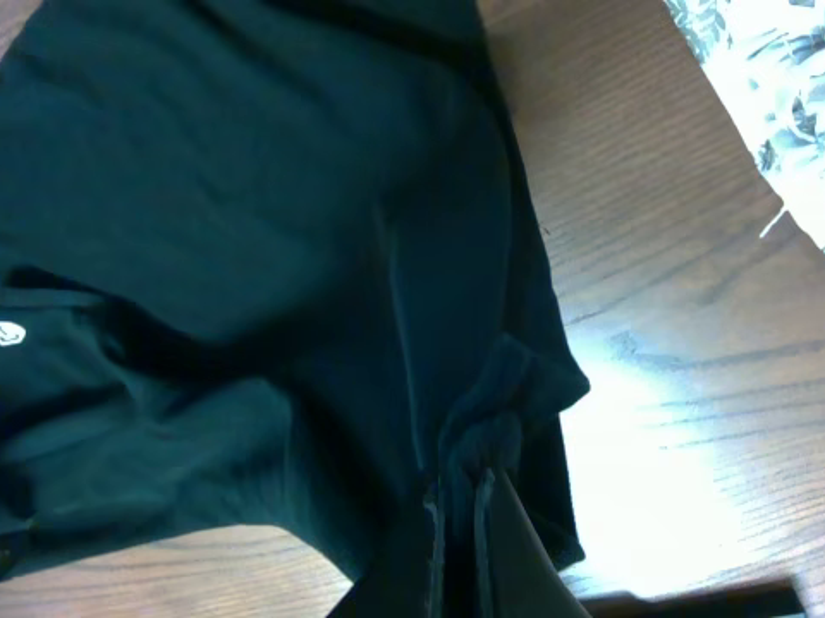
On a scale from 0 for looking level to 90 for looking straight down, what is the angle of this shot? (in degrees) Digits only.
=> 66
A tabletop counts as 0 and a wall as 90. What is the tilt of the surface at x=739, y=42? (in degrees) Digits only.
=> 35
